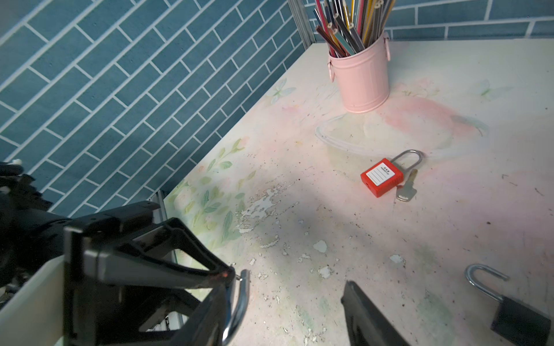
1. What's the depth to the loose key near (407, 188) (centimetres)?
28.4
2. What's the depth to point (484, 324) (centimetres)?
18.7
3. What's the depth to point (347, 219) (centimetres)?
30.4
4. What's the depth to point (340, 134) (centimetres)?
40.2
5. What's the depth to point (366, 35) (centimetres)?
30.9
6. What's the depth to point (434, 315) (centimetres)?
20.7
